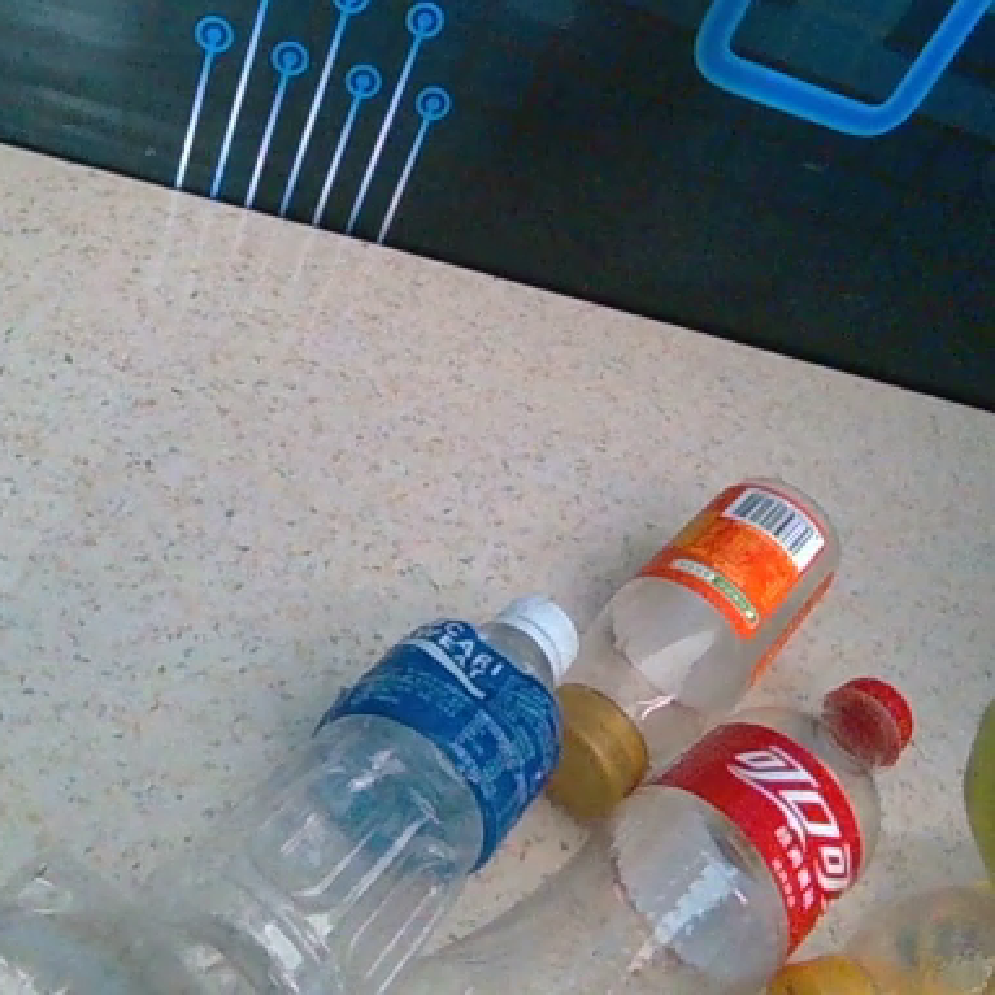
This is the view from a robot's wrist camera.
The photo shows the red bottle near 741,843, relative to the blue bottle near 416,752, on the right.
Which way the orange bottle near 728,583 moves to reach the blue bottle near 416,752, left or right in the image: left.
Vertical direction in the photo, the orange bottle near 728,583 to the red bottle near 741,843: down.
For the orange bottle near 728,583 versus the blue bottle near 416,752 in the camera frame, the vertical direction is up.
